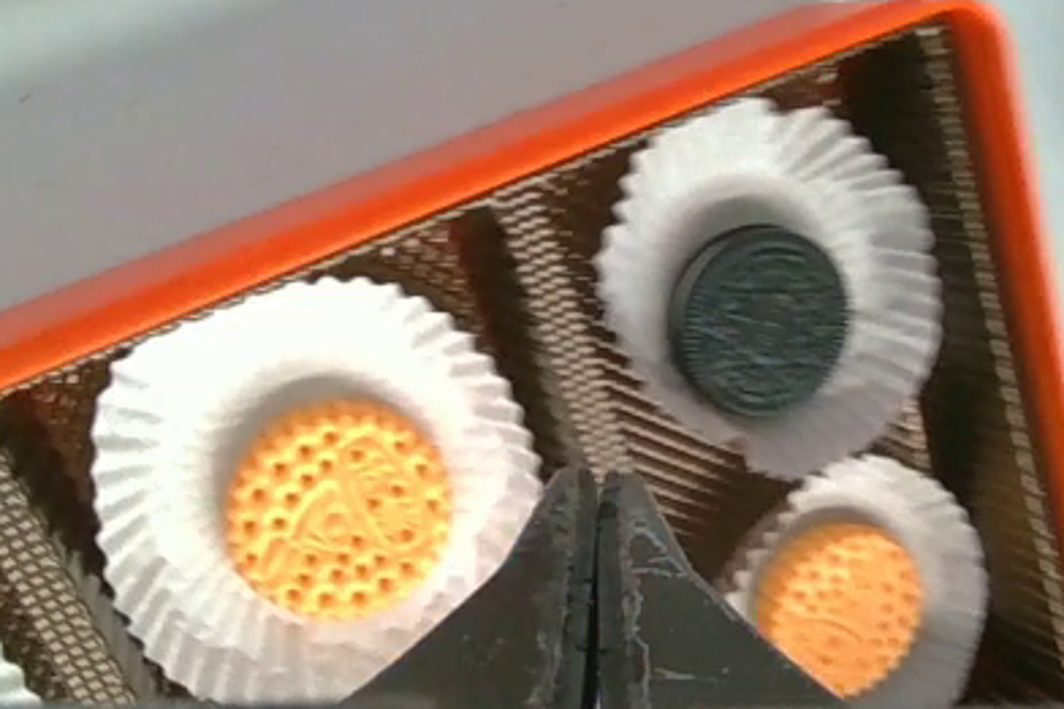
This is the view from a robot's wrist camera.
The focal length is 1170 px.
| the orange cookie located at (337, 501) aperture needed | 2 inches. |
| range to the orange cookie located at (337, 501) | 10 inches. |
